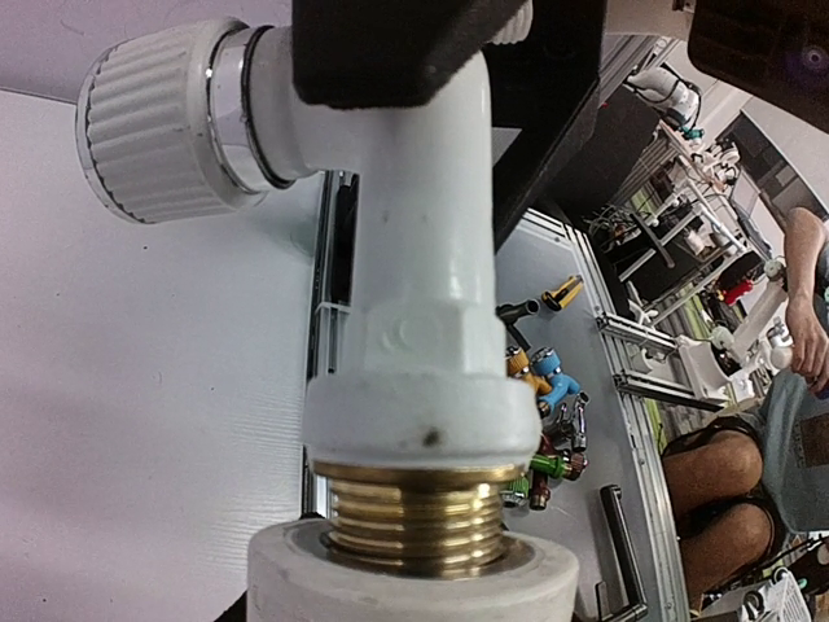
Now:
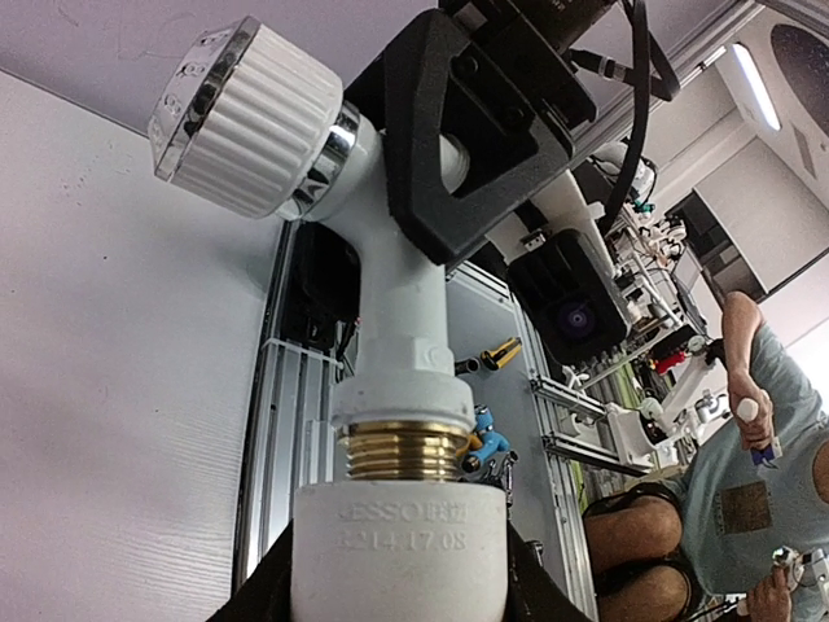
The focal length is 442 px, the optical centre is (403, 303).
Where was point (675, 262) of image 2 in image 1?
[732, 187]
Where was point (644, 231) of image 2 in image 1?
[696, 157]
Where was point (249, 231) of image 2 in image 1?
[288, 199]
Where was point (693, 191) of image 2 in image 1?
[741, 112]
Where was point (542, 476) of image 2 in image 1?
[616, 416]
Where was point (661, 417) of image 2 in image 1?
[733, 347]
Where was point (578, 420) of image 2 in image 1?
[649, 356]
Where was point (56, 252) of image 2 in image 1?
[95, 250]
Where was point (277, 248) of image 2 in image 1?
[320, 211]
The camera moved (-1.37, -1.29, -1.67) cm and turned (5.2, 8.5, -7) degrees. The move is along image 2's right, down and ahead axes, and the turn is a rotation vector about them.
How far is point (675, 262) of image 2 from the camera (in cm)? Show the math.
In image 1: (732, 187)
Lens distortion: too large to triangulate
Depth ≈ 232.1 cm
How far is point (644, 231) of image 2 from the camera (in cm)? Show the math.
In image 1: (696, 157)
Lens distortion: too large to triangulate
Depth ≈ 244.8 cm
